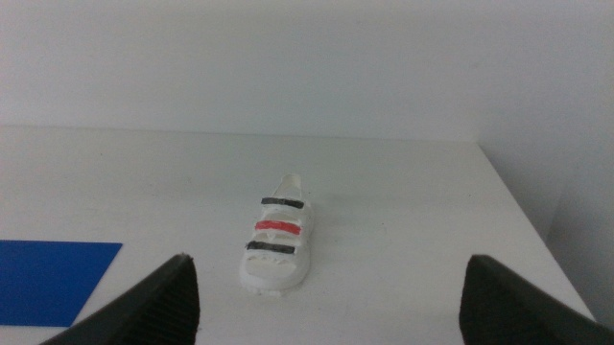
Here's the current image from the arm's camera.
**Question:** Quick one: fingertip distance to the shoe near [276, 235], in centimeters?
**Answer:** 25.6 cm

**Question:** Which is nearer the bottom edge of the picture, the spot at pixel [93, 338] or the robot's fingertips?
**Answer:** the spot at pixel [93, 338]

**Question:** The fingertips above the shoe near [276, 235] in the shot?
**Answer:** no

